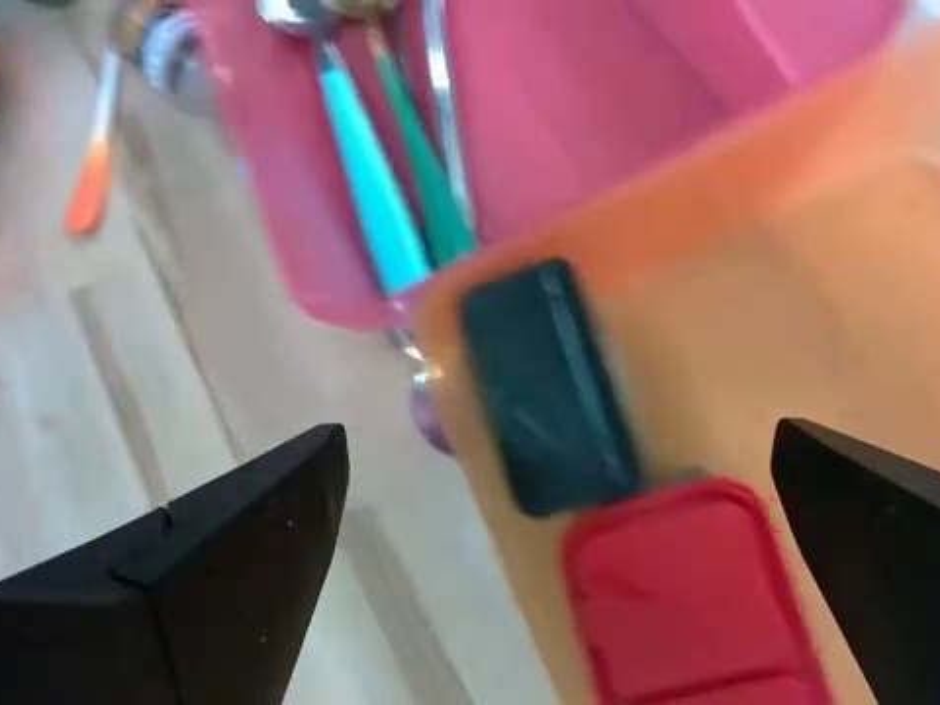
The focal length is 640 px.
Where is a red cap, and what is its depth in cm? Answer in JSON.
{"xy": [692, 596], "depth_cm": 13.4}
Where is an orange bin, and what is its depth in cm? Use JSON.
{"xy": [911, 234], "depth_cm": 21.4}
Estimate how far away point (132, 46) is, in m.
0.254
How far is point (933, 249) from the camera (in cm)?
21.1
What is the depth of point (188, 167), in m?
0.286
